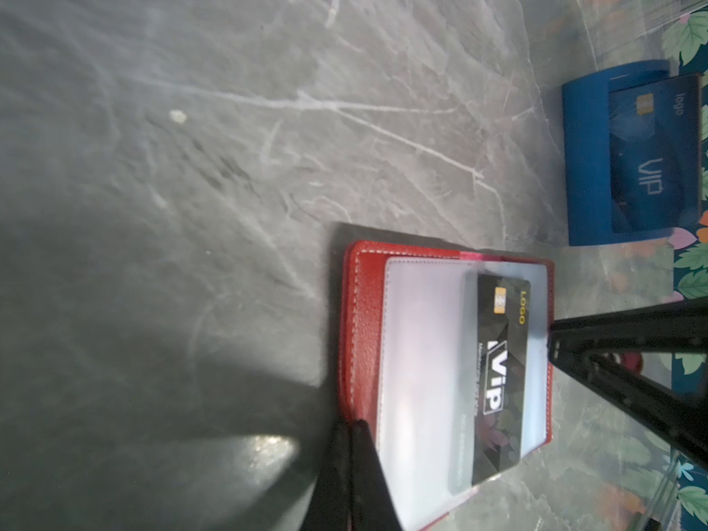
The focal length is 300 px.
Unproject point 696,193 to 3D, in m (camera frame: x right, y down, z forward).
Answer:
(0.218, -0.043, 0.188)

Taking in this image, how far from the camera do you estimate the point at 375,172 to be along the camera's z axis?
0.106 meters

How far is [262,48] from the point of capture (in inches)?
3.25

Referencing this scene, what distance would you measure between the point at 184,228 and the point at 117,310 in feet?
0.070

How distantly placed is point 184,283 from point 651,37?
1.894 feet

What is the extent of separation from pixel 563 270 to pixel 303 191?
20.4 centimetres

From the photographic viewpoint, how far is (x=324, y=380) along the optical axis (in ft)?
0.308

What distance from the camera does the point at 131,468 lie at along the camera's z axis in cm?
6.5

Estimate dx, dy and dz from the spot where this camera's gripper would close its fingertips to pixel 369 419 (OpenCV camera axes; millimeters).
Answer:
(5, -6, 0)

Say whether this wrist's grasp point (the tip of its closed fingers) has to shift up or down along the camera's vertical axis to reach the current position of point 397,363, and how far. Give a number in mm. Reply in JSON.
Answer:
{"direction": "up", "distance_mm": 21}

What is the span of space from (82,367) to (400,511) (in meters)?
0.107

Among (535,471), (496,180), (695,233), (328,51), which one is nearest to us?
(328,51)

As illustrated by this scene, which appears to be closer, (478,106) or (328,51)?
(328,51)

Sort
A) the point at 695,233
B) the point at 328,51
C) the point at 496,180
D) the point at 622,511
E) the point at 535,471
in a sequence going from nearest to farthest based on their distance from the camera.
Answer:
the point at 328,51 → the point at 496,180 → the point at 535,471 → the point at 622,511 → the point at 695,233

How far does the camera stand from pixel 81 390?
61mm

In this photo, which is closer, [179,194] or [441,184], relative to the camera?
[179,194]

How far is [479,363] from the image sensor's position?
0.121 meters

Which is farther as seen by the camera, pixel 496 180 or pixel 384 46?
pixel 496 180

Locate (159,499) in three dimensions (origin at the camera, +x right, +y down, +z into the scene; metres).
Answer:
(-0.045, 0.051, 0.068)

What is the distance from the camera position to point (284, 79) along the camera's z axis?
0.086m

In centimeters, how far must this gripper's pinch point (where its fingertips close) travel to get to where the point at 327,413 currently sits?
1.1

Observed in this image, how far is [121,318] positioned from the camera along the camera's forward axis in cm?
6.5

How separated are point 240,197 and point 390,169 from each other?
0.056 metres

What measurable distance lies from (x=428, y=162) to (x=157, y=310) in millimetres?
106

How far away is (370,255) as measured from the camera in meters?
0.096

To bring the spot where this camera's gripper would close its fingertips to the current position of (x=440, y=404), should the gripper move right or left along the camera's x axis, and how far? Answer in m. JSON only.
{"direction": "right", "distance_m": 0.032}

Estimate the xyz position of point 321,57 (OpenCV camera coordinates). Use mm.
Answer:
(-10, -61, 93)
